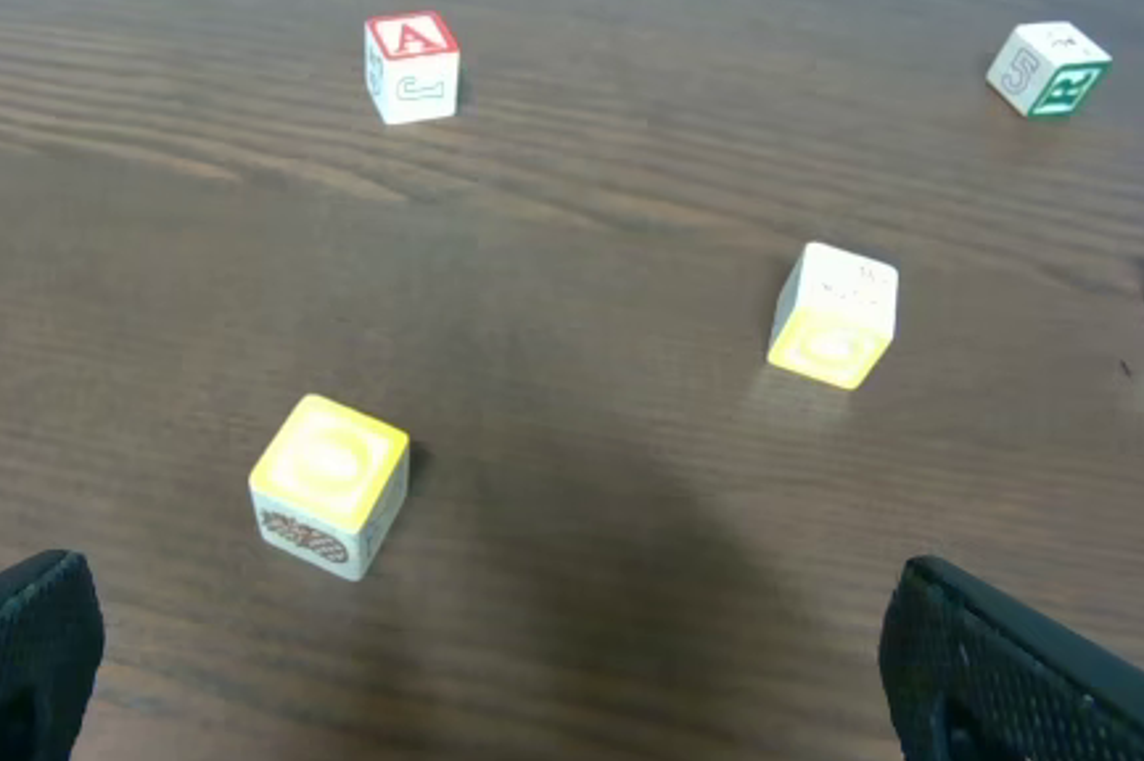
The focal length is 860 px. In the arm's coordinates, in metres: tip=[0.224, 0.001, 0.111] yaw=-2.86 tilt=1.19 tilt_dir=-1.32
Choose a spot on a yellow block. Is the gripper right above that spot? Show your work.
Yellow block: at (328, 463)
Where the gripper would land: below the image
Gap right in the image ≈ -0.028 m
Gap up in the image ≈ 0.069 m
Image right, in the arm's axes = (cos(yaw), sin(yaw)) = (cos(-2.86), sin(-2.86)) = (-0.961, -0.278)
Image up, in the arm's axes = (-sin(yaw), cos(yaw)) = (0.278, -0.961)
Move = gap right × image right + gap up × image up = -0.028 × (-0.961, -0.278) + 0.069 × (0.278, -0.961) = (0.046, -0.059) m
New position = tip + move = (0.224, 0.001) + (0.046, -0.059) = (0.270, -0.058) m
Length of the move = √(0.046² + (-0.059)²) = 0.075 m
Lined up (within 0.02 m)? 0.075 ≥ 0.02, so no
